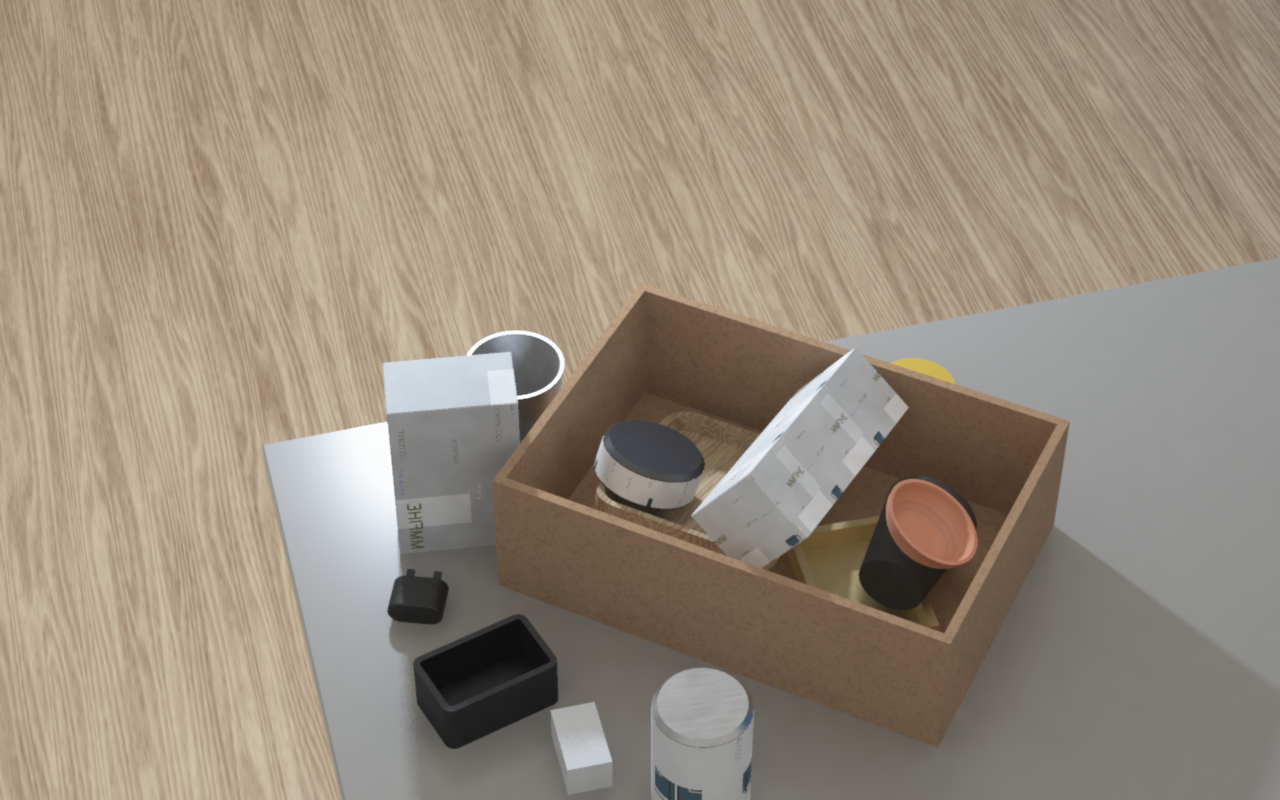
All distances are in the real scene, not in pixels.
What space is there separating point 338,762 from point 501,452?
0.276 metres

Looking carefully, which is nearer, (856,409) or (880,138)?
(856,409)

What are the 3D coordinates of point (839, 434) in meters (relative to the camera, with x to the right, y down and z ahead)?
(0.156, 0.027, 2.041)

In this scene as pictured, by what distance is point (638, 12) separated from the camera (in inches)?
168.79

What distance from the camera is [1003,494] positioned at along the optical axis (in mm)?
2145

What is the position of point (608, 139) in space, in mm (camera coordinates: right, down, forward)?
(-49, -404, 4043)

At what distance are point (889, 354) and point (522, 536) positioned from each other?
42.8 cm

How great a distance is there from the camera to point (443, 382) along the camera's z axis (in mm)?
2047

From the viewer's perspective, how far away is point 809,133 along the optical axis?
4.053m

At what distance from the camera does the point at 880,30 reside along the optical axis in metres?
4.249

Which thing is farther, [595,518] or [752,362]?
[752,362]

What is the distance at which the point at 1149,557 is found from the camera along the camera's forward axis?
6.975 feet

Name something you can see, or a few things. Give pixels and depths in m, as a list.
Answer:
- tray (486, 681): 2.029 m
- block (581, 748): 1.947 m

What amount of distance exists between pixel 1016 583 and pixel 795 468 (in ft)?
0.730

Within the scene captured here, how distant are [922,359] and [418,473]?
0.476m

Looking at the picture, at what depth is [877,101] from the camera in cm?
411.1

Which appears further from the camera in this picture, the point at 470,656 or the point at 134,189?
the point at 134,189

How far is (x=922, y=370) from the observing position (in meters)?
2.260
